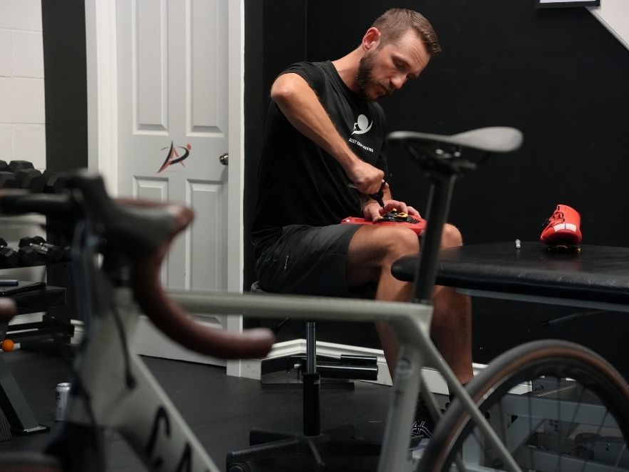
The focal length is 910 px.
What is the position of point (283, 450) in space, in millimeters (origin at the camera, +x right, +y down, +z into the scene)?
(-89, 610, 2602)

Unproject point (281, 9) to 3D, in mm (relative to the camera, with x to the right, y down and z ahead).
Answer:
(-140, -972, 3923)

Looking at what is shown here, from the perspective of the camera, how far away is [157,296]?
78 centimetres

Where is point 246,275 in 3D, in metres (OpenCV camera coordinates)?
(-0.30, 0.17, 3.96)

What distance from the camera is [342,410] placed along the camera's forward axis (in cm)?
347

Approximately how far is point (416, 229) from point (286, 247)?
0.37m

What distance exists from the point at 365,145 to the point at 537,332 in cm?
116

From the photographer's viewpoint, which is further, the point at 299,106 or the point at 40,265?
the point at 40,265

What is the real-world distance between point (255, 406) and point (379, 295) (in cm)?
129

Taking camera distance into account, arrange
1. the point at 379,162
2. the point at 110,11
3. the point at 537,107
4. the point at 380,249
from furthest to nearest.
1. the point at 110,11
2. the point at 537,107
3. the point at 379,162
4. the point at 380,249

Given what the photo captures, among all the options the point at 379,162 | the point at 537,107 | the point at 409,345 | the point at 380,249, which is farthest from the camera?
the point at 537,107

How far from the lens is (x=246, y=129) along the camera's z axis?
389 cm

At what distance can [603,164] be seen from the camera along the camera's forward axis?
333 cm

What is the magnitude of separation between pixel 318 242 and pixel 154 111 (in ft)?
6.83

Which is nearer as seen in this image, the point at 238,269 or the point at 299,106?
the point at 299,106

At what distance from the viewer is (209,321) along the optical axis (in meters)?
4.21

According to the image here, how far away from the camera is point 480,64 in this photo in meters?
3.58

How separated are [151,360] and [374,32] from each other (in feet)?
7.24

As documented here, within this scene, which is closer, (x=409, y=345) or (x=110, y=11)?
(x=409, y=345)

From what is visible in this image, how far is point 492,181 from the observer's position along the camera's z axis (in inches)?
141

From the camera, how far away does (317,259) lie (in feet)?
8.04

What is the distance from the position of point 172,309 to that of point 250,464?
212 centimetres

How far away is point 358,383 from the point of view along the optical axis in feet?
12.9
